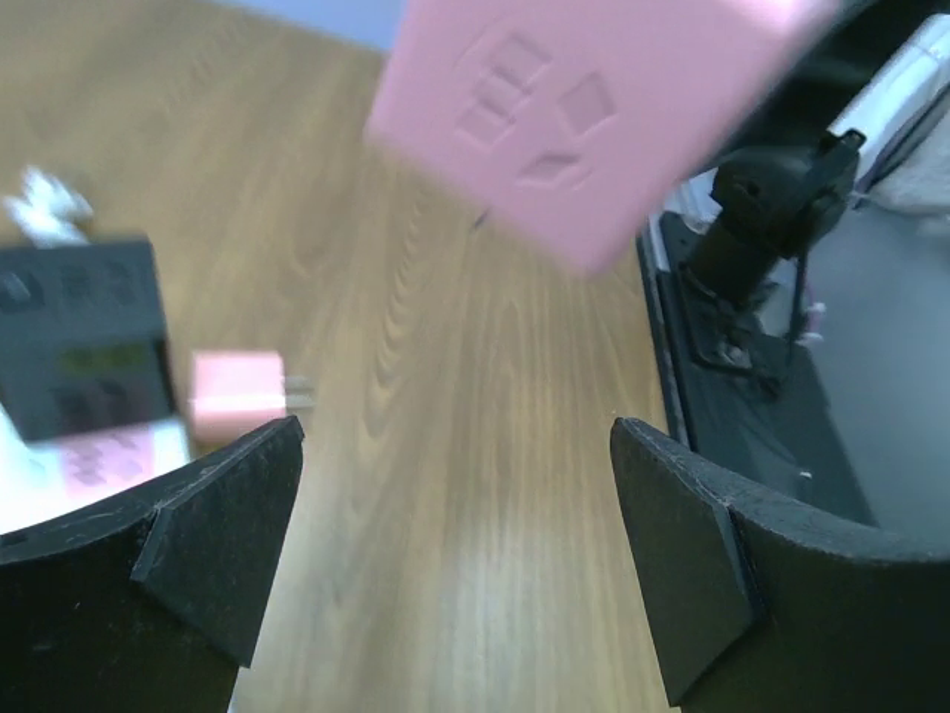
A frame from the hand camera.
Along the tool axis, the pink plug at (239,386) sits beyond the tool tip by 8.8 centimetres.
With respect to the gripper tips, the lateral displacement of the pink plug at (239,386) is 11.1 centimetres left.
